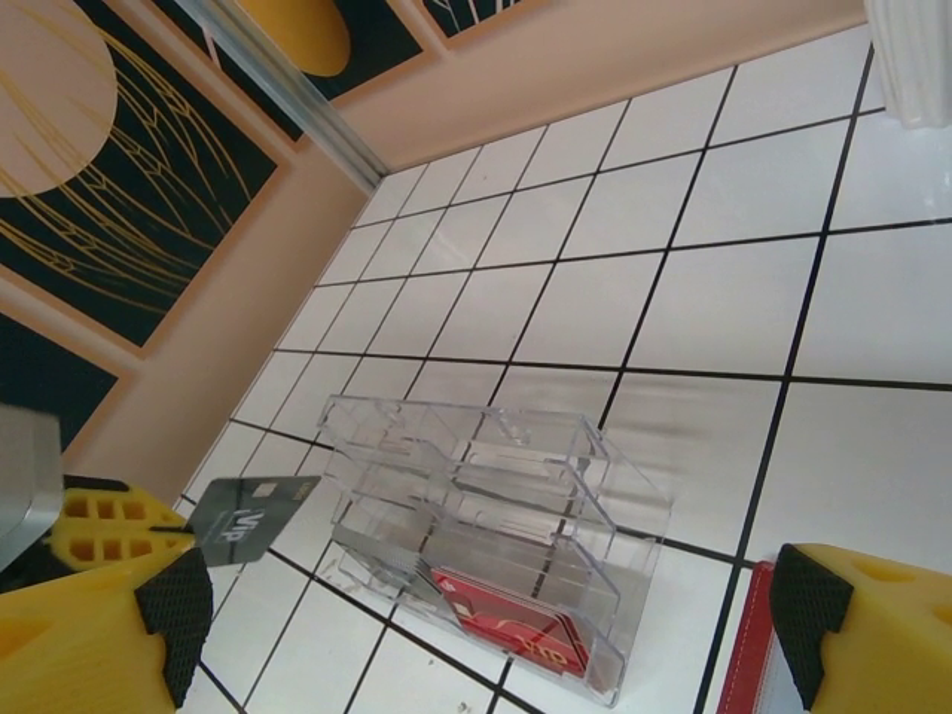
1. Does the dark grey card at pixel column 226, row 531 lie on the left-hand or right-hand side of the gripper?
(A) left
(B) right
A
2. The dark grey card at pixel column 226, row 531 is how far from the camera?
(A) 33 mm
(B) 288 mm
(C) 68 mm
(D) 140 mm
B
